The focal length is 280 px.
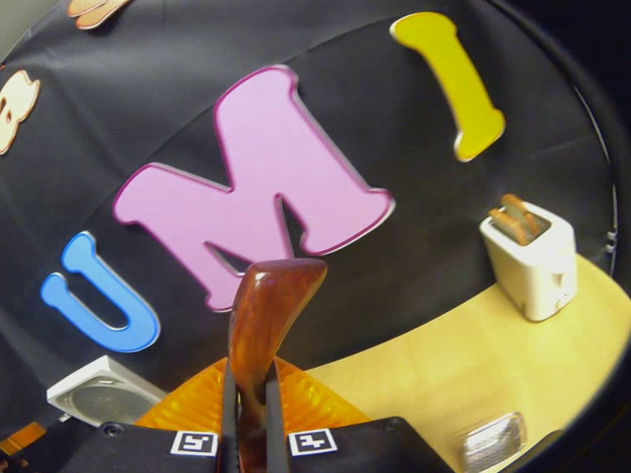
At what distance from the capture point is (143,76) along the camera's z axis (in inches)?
10.70

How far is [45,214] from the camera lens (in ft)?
0.986

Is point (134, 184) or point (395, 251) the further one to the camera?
point (395, 251)

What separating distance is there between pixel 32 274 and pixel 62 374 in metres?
0.312

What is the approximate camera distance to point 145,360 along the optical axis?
456mm

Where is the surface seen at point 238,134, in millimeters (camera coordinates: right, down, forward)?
(-96, -156, 325)

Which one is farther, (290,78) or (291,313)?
(290,78)

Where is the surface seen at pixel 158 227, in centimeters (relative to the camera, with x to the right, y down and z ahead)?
(-23.1, -1.7, 34.9)

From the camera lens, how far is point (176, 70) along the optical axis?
0.918 ft

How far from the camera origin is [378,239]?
421mm

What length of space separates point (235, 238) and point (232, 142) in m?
0.156

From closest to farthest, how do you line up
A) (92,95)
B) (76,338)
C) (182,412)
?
(182,412) < (92,95) < (76,338)

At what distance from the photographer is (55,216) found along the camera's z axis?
30.6 cm

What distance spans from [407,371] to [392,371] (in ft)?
0.121

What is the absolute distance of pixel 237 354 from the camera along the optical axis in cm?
9.7

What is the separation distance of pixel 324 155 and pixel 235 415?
1.124 feet

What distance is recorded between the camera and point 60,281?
1.125 ft

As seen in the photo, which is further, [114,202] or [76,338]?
[76,338]

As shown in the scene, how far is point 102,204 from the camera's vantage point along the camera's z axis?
0.321m

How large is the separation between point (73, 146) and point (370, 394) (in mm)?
756

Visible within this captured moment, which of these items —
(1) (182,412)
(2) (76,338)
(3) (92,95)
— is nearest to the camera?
(1) (182,412)

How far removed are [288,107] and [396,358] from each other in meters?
0.564

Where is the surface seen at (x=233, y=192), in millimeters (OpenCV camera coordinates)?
(-110, -69, 351)
